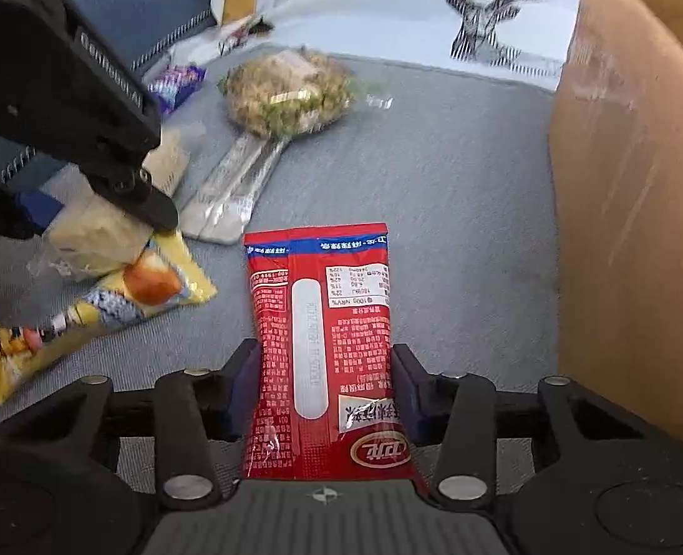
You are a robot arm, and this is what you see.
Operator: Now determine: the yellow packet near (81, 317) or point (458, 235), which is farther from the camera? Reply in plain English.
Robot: The more distant is point (458, 235).
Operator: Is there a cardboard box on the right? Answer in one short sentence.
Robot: Yes, there is a brown cardboard box on the right.
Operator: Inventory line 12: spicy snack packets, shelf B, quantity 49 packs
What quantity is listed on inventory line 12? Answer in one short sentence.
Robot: The listed quantity is 49 packs.
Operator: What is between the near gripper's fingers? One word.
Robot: Packet
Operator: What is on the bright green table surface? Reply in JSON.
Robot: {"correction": "The surface is grey, not bright green.", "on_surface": "several snack packets and a cardboard box"}
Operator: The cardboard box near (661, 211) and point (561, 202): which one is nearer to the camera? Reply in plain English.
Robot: The cardboard box near (661, 211), it seems.
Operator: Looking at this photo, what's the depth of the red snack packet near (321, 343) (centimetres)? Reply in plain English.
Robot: That's 15.0 cm.
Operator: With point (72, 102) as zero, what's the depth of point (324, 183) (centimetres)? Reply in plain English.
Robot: Around 14.7 cm deeper.
